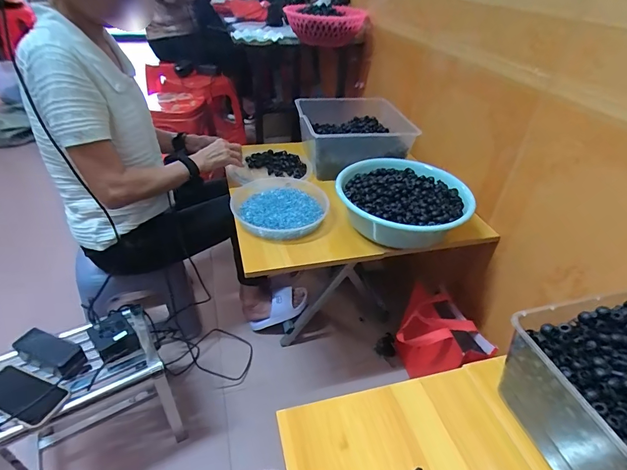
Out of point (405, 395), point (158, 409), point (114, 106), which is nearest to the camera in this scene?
point (405, 395)

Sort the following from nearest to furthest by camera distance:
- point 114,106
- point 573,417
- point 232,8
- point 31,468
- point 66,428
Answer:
point 573,417 → point 114,106 → point 31,468 → point 66,428 → point 232,8

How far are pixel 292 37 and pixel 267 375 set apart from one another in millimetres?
980

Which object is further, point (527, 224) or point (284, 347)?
point (284, 347)

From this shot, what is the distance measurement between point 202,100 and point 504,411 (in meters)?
1.222

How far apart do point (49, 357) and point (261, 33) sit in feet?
3.017

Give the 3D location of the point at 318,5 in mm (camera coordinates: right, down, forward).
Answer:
(14, -633, 1010)

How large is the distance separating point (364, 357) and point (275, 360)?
27.0 centimetres

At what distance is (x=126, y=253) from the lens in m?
0.837

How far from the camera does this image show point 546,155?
2.315ft

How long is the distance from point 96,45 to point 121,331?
1.649 feet

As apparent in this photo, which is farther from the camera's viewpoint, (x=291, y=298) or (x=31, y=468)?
(x=291, y=298)

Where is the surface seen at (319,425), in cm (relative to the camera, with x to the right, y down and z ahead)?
(0.8, 25.0, 48.1)

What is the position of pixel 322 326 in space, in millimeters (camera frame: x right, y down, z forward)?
(29, 291, 1169)

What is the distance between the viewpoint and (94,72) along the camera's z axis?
0.589 meters

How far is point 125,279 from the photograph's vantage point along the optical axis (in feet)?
2.906

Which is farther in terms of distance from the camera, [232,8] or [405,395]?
[232,8]

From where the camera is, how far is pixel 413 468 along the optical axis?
446 mm

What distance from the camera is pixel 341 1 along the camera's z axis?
3.714 ft

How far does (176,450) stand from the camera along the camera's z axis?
0.871 m

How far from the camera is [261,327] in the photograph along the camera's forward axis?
1.117 meters

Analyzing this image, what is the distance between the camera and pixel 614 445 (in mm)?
369

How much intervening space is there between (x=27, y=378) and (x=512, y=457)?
31.43 inches
